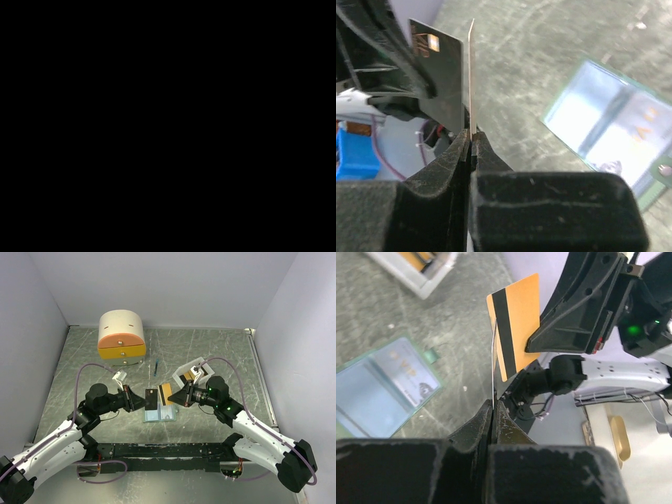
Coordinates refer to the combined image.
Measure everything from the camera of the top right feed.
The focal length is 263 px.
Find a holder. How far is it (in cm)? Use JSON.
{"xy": [625, 119], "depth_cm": 27.4}
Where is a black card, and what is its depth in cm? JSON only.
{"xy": [440, 72], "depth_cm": 19.0}
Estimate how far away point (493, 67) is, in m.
0.468
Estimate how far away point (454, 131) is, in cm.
21.3
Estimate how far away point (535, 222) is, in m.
0.030
